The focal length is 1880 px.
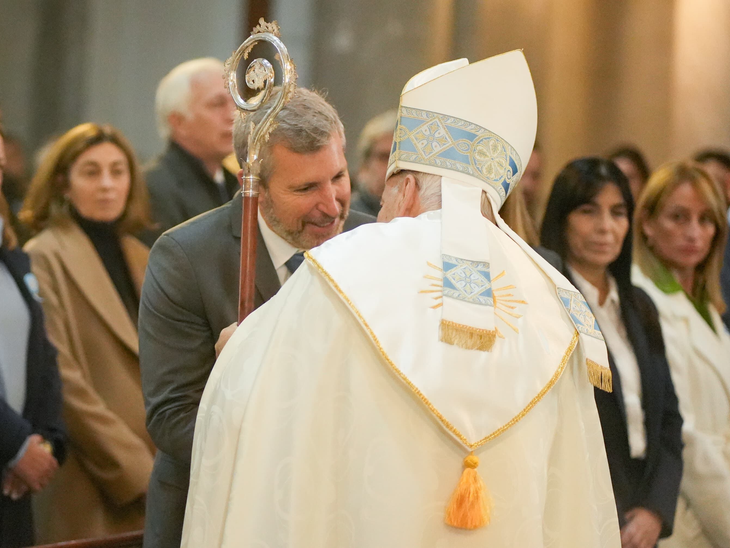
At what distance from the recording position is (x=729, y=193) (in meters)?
10.8

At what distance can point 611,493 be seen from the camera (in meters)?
4.37

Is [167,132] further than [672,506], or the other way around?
[167,132]

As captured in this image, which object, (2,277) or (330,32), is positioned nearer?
(2,277)

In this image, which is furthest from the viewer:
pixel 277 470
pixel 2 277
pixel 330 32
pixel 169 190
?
pixel 330 32

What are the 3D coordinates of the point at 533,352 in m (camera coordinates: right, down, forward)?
(0.36, 0.17, 4.02)

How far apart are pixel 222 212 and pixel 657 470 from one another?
239 centimetres

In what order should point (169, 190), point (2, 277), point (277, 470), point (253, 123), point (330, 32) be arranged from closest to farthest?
point (277, 470)
point (253, 123)
point (2, 277)
point (169, 190)
point (330, 32)

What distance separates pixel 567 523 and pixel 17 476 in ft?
9.61

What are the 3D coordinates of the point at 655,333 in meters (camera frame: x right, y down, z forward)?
(1.14, 0.24, 7.37)

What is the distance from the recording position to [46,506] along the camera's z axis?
758 centimetres

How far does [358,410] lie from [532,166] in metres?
6.02

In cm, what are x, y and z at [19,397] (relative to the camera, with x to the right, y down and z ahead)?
(-126, 45, 684)

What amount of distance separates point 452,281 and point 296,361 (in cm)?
37

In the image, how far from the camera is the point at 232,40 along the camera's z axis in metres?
10.4

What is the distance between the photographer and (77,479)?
7570mm

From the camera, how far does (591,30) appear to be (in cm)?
1383

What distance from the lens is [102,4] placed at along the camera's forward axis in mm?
9581

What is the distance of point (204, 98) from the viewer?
29.3 feet

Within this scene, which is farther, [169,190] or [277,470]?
[169,190]

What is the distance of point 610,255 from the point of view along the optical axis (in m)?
7.29

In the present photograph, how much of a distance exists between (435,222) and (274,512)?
743mm

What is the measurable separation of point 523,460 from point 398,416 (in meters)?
0.29
